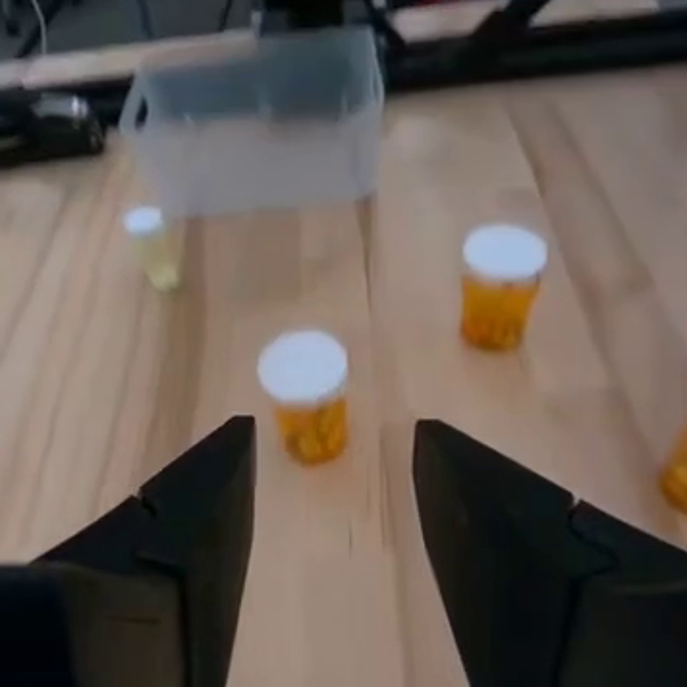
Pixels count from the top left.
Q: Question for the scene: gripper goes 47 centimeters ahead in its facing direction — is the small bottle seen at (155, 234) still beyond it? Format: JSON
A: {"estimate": false}
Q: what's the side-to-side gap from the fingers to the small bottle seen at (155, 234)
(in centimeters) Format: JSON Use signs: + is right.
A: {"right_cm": -10.1}
